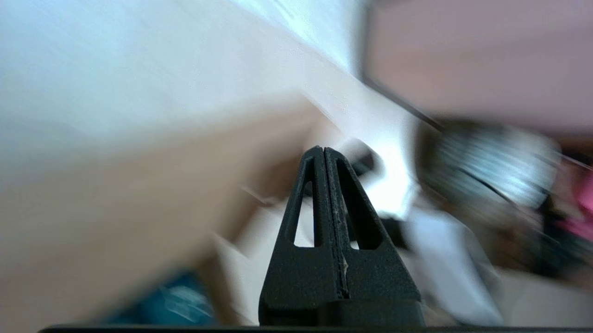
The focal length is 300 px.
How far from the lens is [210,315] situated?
537mm

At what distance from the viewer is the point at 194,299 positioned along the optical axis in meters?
0.52
